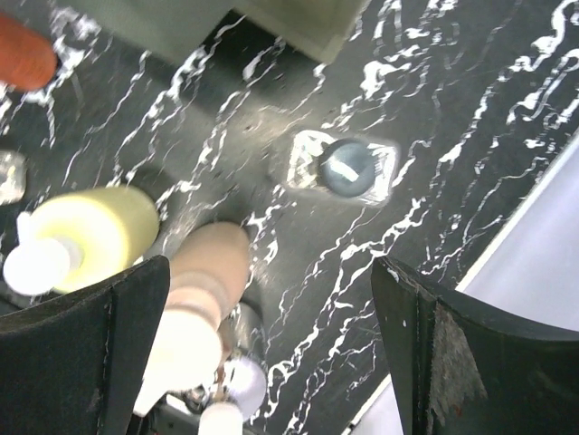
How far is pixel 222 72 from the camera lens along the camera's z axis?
1.183ft

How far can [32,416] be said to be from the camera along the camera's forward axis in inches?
2.70

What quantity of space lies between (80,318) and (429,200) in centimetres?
39.3

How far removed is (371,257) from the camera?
0.416m

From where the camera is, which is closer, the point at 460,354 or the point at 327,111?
the point at 460,354

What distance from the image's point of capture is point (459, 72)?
38.9 cm

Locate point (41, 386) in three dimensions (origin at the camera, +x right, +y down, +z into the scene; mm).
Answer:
(-49, 32, 69)

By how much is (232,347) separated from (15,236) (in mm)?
257

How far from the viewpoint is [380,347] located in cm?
43.8

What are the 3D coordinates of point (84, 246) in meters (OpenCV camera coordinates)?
(-0.146, 0.018, 0.250)

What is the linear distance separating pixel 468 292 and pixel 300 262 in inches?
8.66

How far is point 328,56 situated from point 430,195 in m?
0.191

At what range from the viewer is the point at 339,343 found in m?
0.431

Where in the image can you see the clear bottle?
[348, 166]

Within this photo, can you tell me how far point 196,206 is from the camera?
15.01 inches

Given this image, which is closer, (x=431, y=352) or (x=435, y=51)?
(x=431, y=352)

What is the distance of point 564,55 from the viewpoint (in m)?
0.400

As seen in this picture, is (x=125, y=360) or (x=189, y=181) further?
(x=189, y=181)
